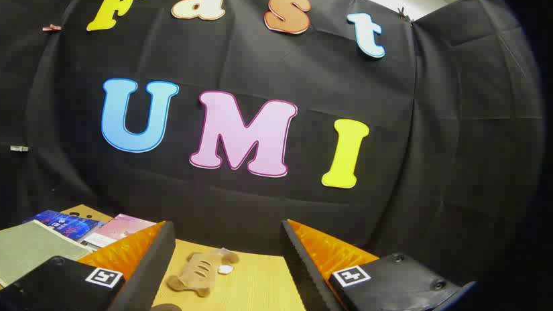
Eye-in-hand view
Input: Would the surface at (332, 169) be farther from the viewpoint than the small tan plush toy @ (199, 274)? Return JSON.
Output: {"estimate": true}
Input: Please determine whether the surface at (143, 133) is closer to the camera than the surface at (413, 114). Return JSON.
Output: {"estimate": true}
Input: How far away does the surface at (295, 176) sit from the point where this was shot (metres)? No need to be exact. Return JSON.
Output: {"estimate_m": 0.84}
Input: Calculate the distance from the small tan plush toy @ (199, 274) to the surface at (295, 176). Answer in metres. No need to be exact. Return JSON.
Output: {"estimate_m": 0.52}
